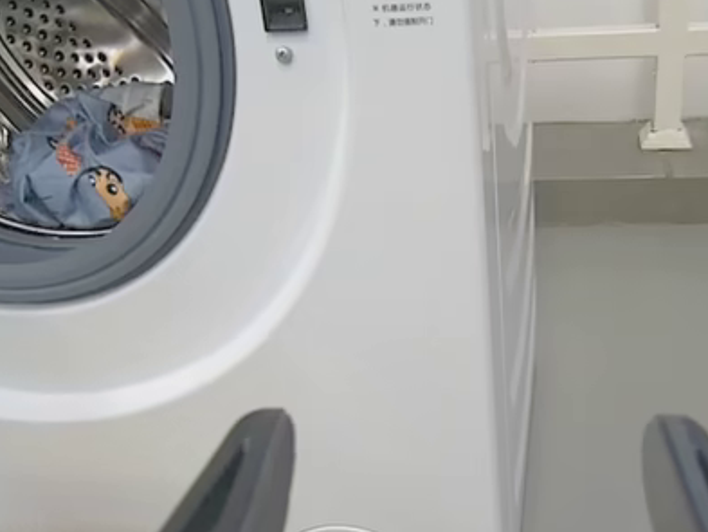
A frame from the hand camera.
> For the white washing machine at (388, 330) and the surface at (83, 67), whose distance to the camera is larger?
The surface at (83, 67).
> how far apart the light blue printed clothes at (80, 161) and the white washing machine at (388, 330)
0.247 m.
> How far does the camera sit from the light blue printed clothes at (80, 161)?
0.594 m.
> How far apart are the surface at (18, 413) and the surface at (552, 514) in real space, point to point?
0.419 m.
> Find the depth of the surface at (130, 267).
0.523 m.
